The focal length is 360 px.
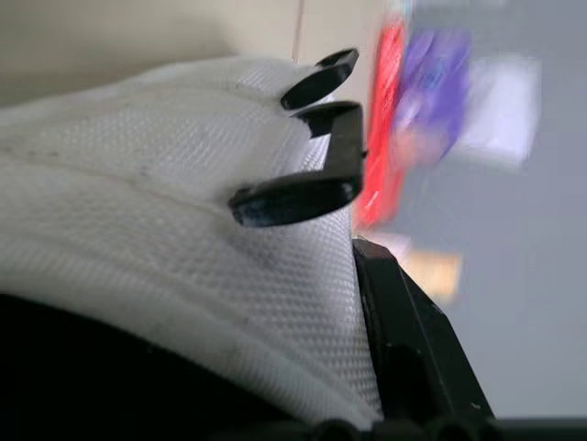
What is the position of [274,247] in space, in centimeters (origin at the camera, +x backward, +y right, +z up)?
(-6.2, -0.4, -0.4)

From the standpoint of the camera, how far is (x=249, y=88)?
91 millimetres

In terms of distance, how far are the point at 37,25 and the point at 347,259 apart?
0.308 ft

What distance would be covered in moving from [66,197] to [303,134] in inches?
1.82

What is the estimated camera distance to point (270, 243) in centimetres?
6.2

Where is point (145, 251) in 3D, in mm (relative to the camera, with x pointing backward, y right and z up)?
(-56, -23, -4)

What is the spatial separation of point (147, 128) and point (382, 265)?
5.5 centimetres

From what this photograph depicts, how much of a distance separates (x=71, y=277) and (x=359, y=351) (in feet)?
0.155

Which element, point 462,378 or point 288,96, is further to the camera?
point 288,96

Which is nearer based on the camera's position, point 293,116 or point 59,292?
point 59,292

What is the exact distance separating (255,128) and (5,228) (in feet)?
0.157

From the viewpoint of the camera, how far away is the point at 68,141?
6.9 centimetres

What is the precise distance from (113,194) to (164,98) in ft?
0.105

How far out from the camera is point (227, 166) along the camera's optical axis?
0.222ft

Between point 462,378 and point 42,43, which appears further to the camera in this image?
point 42,43

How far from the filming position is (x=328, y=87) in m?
0.083

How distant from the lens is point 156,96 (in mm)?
84

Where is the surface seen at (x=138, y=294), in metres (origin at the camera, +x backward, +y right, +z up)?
(-0.053, -0.024, -0.011)

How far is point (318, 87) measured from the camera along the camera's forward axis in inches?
3.27

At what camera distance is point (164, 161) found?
0.216ft

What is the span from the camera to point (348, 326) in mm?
61
